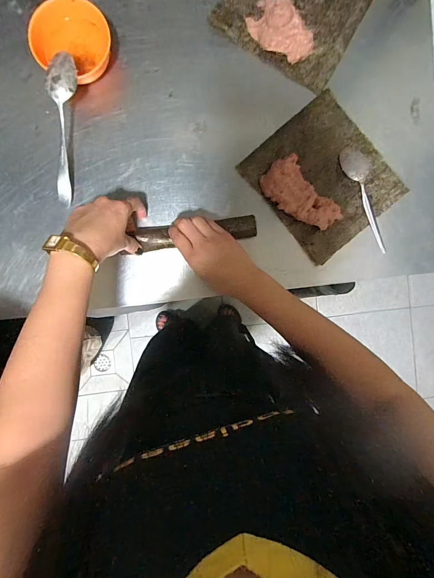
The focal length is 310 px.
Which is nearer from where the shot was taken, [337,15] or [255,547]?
[255,547]

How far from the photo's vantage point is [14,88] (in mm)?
463

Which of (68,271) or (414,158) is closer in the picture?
(68,271)

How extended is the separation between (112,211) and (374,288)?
127.4 centimetres

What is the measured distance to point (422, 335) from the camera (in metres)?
1.43

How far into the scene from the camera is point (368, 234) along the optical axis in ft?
1.61

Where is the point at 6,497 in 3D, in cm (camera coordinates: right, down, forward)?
(-15.6, 15.5, 23.1)

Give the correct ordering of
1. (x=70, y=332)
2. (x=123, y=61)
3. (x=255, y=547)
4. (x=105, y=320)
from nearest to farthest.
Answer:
1. (x=255, y=547)
2. (x=70, y=332)
3. (x=123, y=61)
4. (x=105, y=320)

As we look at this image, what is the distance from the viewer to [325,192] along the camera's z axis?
1.606ft

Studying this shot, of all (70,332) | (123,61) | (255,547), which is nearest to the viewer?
(255,547)

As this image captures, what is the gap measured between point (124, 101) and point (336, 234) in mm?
382

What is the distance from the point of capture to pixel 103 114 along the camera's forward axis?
0.47 metres

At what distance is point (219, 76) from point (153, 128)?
12.8 centimetres

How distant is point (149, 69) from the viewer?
0.47m

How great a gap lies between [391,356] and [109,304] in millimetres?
1199

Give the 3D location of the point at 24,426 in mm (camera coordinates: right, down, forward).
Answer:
(-160, 115, 261)

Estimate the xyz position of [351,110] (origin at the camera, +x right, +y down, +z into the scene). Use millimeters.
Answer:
(241, -319, 559)

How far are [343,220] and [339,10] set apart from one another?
319 mm

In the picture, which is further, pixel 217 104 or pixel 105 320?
pixel 105 320

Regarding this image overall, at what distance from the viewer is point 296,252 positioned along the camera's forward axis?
0.50 meters

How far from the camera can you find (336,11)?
1.570 feet

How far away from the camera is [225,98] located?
1.564 feet

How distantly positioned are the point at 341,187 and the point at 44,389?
0.48 m
